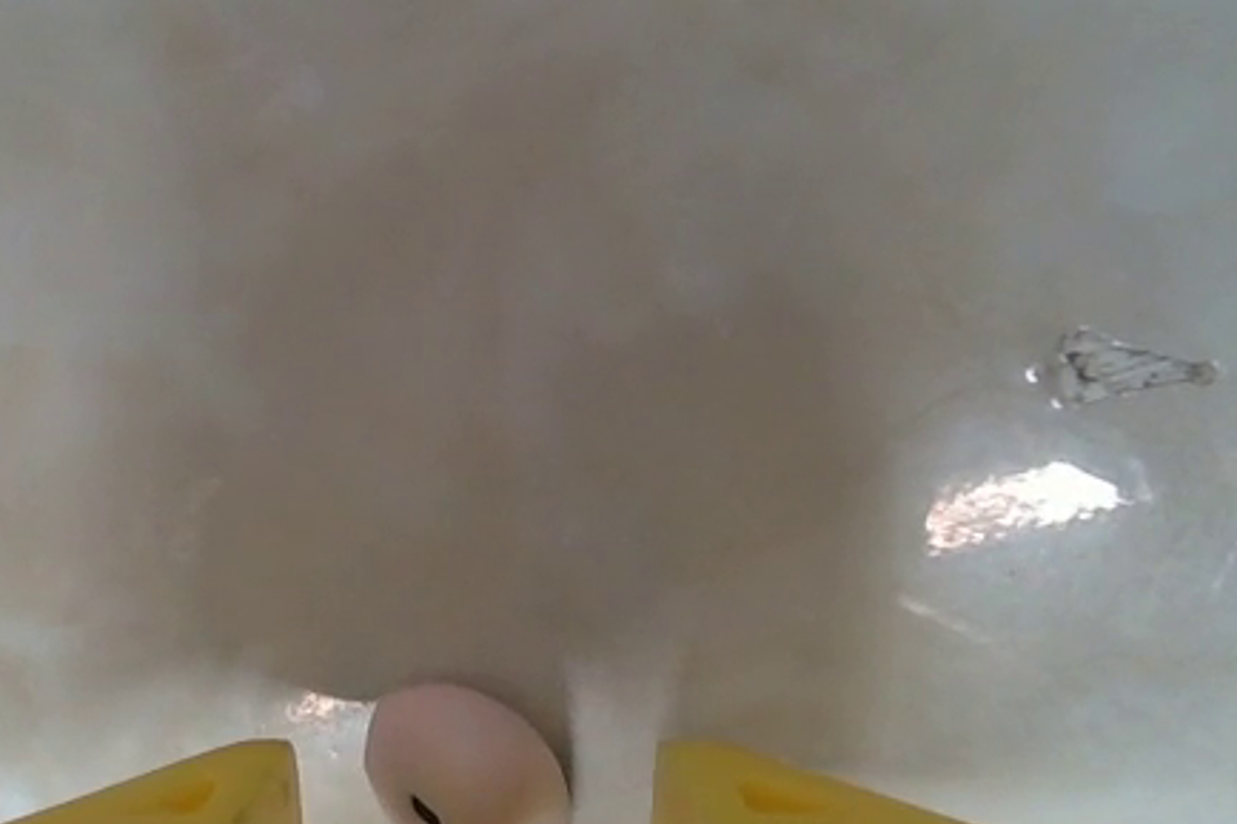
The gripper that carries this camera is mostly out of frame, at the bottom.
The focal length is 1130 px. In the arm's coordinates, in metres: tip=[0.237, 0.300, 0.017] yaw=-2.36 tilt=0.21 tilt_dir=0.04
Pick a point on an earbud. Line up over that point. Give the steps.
Earbud: at (466, 779)
Spot straight below the gripper: (484, 767)
Error right in the picture ≈ -0.001 m
Error up in the picture ≈ -0.001 m
Picture right, in the arm's axes = (cos(yaw), sin(yaw)) = (cos(-2.36), sin(-2.36)) = (-0.710, -0.704)
Picture up, in the arm's axes = (-sin(yaw), cos(yaw)) = (0.704, -0.710)
Move = error right × picture right + error up × picture up = -0.001 × (-0.710, -0.704) + (-0.001) × (0.704, -0.710) = (0.000, 0.001) m
Target = tip + move = (0.237, 0.300) + (0.000, 0.001) = (0.237, 0.301) m
Distance to move = √(0.000² + 0.001²) = 0.001 m
Lined up to begin with (within 0.02 m)? 0.001 < 0.02, so yes
